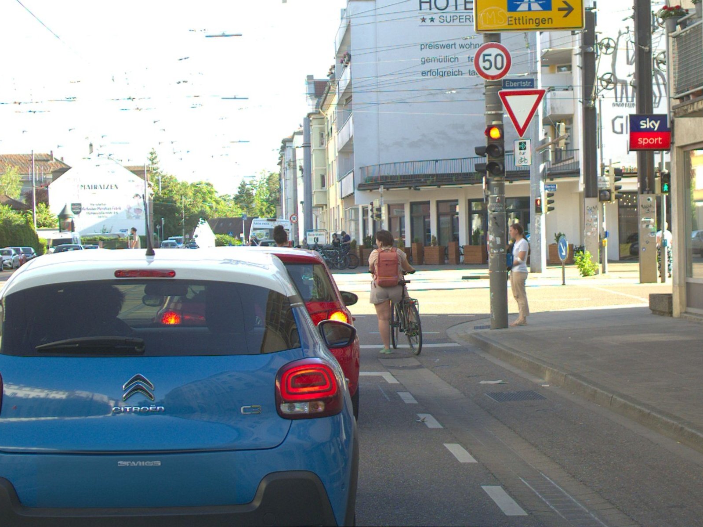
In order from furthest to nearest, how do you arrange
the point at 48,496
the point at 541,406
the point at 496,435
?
the point at 541,406
the point at 496,435
the point at 48,496

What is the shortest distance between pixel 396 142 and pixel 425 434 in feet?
204

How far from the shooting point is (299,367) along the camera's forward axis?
5.84m

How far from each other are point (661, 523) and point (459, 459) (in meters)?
2.57

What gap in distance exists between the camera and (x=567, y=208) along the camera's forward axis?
222 feet

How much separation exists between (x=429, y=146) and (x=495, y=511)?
65817mm

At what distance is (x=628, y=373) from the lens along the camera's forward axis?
15.1 meters

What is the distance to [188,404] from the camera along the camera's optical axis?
562cm

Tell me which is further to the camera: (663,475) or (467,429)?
(467,429)

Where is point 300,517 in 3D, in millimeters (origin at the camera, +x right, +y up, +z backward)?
(-187, -927, -5533)

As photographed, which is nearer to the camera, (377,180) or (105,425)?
(105,425)

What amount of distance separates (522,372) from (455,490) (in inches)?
317

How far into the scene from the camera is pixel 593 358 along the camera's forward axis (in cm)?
1692

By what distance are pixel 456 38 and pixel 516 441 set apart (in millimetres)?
63709

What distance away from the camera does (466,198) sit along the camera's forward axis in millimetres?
71413

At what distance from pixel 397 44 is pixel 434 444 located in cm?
6344

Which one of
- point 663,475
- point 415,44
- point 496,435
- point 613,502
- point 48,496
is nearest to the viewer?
point 48,496

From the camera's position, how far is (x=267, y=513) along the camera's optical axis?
5.43 meters

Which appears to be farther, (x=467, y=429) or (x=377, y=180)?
(x=377, y=180)

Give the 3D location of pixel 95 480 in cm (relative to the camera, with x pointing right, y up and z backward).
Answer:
(-94, -79, -555)

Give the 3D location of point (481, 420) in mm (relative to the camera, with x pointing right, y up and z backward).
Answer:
(1133, -1354, -13107)

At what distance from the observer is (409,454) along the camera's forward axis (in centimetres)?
1084

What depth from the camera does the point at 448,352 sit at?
66.7ft
